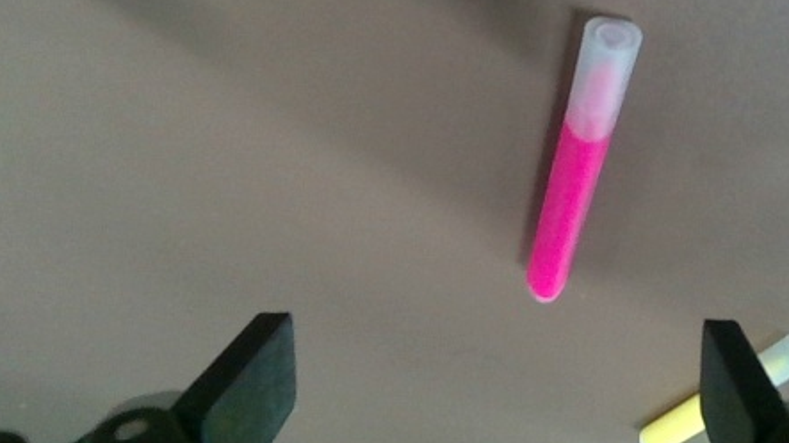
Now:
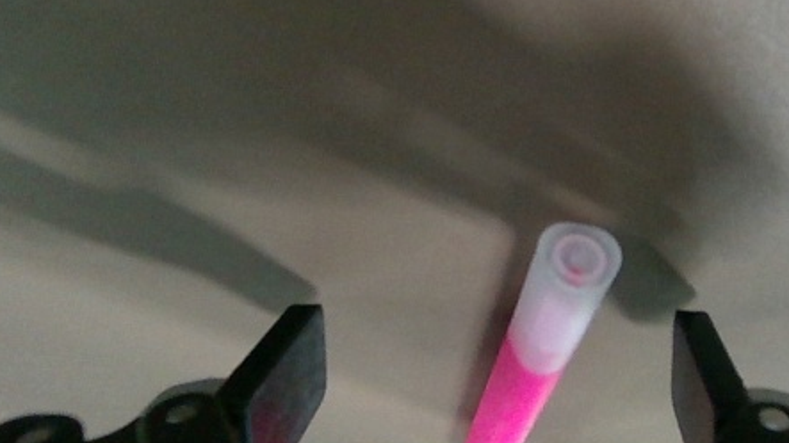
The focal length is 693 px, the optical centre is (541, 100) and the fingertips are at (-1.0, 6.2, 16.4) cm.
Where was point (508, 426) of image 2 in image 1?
[567, 206]
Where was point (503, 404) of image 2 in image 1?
[563, 187]
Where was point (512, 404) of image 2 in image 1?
[570, 184]
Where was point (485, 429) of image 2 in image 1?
[548, 218]
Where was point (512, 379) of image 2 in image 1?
[565, 157]
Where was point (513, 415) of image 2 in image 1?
[572, 194]
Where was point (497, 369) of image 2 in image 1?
[554, 156]
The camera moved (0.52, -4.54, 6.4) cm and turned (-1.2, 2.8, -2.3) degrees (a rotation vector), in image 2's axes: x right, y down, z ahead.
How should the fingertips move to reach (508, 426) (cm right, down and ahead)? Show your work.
Same point in image 1: (567, 206)
Lens distortion: small
Corrected for the turn = (567, 206) rotated by (1.2, -2.8, 2.3) degrees = (529, 191)
Disparity in y = 191 - 426 = -235 px
Pixels from centre = 191 - 100 = 91 px
Depth = (focal length · move down - pixels from centre · move ahead) / disparity = (693 · (-4.54) - 91 · 6.4) / (-235) = (-3146.22 - 582.4) / (-235) = -3728.62 / (-235) = 15.9 cm
Right of the camera = (x - centre x) · depth / focal length = (508 - 541) · 15.9 / 693 = -0.8 cm
Down from the camera = (y - centre y) · depth / focal length = (426 - 100) · 15.9 / 693 = 7.5 cm
Offset = (right, down, depth) - fingertips = (-0.8, 7.5, 15.9) - (-1.0, 6.2, 16.4) = (0.2, 1.3, -0.5) cm
Would closing now pinch that exact spot? maybe
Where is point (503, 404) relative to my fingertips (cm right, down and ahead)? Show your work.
Same point in image 1: (563, 187)
Lens distortion: small
Corrected for the turn = (563, 187) rotated by (1.2, -2.8, 2.3) degrees = (526, 172)
Disparity in y = 172 - 404 = -232 px
Pixels from centre = 172 - 100 = 72 px
Depth = (focal length · move down - pixels from centre · move ahead) / disparity = (693 · (-4.54) - 72 · 6.4) / (-232) = (-3146.22 - 460.8) / (-232) = -3607.02 / (-232) = 15.5 cm
Right of the camera = (x - centre x) · depth / focal length = (503 - 541) · 15.5 / 693 = -0.8 cm
Down from the camera = (y - centre y) · depth / focal length = (404 - 100) · 15.5 / 693 = 6.8 cm
Offset = (right, down, depth) - fingertips = (-0.8, 6.8, 15.5) - (-1.0, 6.2, 16.4) = (0.2, 0.6, -0.9) cm
Would closing now pinch that exact spot? yes
